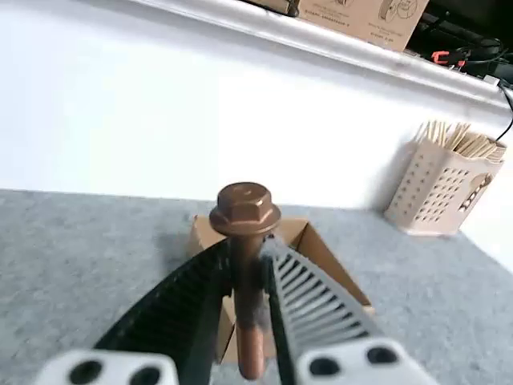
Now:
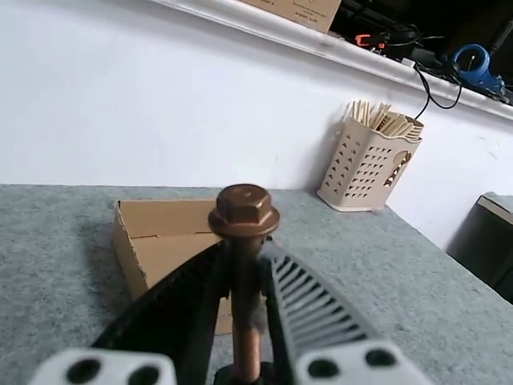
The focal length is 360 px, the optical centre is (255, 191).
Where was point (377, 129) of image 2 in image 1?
[455, 150]
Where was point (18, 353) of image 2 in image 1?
hidden
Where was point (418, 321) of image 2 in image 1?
[497, 361]
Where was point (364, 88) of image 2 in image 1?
[441, 107]
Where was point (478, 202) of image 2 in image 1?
out of view
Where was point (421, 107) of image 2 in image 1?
[504, 126]
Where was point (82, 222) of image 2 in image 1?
[161, 233]
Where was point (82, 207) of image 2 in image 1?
[161, 218]
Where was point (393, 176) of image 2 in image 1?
[469, 199]
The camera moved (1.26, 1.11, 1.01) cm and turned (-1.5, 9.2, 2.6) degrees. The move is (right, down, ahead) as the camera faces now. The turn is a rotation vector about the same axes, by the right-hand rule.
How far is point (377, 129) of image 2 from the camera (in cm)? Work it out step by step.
Match in image 1: (455, 150)
Lens distortion: small
With the camera's turn undone = (455, 150) rotated by (1.5, -9.2, -2.6) degrees = (383, 136)
Parallax in y = 136 - 129 = 7 px, too small to triangulate
Depth: about 63.2 cm
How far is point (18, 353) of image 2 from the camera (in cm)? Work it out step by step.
Match in image 1: hidden, so can't triangulate
Depth: about 25.9 cm
